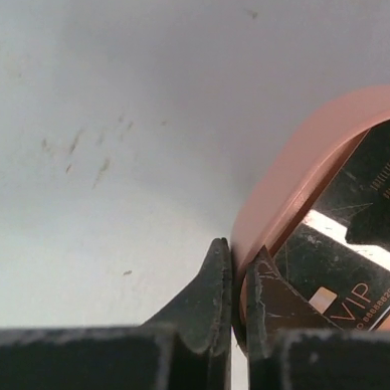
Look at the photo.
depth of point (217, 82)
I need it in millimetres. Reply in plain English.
Measured from the camera, point (217, 82) is 179 mm away.
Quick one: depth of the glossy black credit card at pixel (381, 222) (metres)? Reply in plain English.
In camera coordinates, the glossy black credit card at pixel (381, 222) has a depth of 0.154 m.
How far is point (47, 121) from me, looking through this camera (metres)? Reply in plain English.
The distance between the lens and point (47, 121) is 0.163 m.
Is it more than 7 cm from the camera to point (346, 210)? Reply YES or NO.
YES
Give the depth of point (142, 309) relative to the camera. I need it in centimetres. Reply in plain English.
The z-distance from the camera to point (142, 309) is 18.3 cm.
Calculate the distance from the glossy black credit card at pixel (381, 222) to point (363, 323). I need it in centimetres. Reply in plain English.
Measured point to point, the glossy black credit card at pixel (381, 222) and point (363, 323) are 4.4 cm apart.
